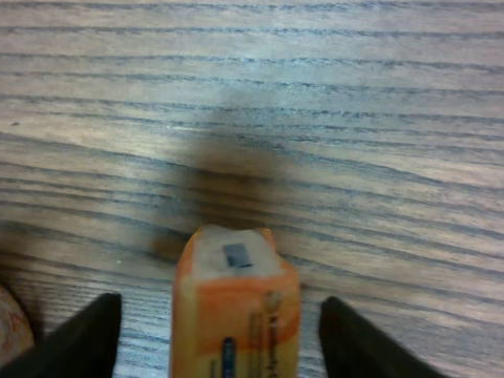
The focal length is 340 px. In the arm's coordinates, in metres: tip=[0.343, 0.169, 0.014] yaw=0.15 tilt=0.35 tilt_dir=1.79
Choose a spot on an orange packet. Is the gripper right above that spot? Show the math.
Orange packet: at (236, 302)
Going straight down, the gripper lands at: (222, 312)
Error right in the image ≈ 0.004 m
Error up in the image ≈ 0.015 m
Image right, in the arm's axes = (cos(yaw), sin(yaw)) = (cos(0.15), sin(0.15)) = (0.989, 0.149)
Image up, in the arm's axes = (-sin(yaw), cos(yaw)) = (-0.149, 0.989)
Move = error right * image right + error up * image up = 0.004 * (0.989, 0.149) + 0.015 * (-0.149, 0.989) = (0.002, 0.015) m
Target = tip + move = (0.343, 0.169) + (0.002, 0.015) = (0.345, 0.184) m
Distance to move = sqrt(0.002^2 + 0.015^2) = 0.015 m
Lined up (within 0.02 m)? 0.015 < 0.02, so yes
